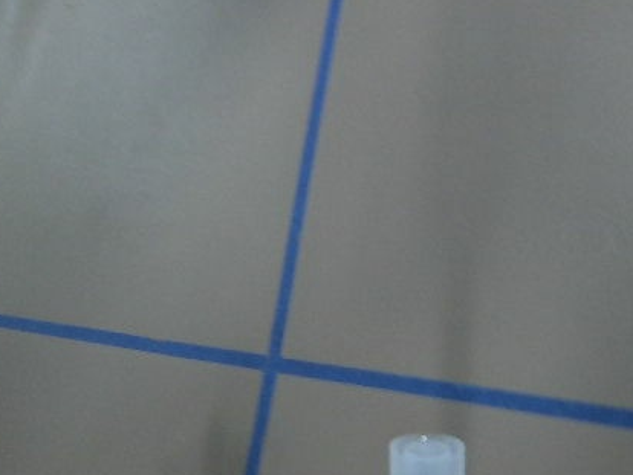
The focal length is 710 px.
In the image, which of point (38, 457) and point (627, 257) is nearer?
point (627, 257)

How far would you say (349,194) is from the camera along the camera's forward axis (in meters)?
0.468

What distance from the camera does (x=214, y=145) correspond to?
53.2 cm

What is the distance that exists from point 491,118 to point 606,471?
0.217 metres

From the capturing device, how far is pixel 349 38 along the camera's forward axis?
506mm

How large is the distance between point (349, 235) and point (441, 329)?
0.291ft

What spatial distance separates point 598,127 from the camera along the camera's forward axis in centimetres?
40.5

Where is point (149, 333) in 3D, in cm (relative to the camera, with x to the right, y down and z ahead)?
(-11.7, 6.8, 50.6)

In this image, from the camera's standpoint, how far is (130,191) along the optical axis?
0.556 m

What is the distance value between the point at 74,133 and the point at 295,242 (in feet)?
0.807

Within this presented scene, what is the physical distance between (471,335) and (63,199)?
0.357m

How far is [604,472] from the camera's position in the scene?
0.351 metres

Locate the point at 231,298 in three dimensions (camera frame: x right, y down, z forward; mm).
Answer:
(-57, 41, 484)

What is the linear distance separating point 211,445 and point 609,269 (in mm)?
267

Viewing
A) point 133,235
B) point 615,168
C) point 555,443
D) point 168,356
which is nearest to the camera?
point 555,443

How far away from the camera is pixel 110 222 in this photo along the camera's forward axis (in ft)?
1.823

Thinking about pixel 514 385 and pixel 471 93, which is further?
pixel 471 93

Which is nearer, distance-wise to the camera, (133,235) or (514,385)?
(514,385)

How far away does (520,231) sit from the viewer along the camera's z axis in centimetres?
40.8

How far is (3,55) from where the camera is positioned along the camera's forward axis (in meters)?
0.681

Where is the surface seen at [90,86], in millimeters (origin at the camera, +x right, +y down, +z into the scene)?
(-190, -129, 614)

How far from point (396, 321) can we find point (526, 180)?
4.54 inches

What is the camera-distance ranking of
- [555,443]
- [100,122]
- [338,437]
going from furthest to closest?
[100,122]
[338,437]
[555,443]
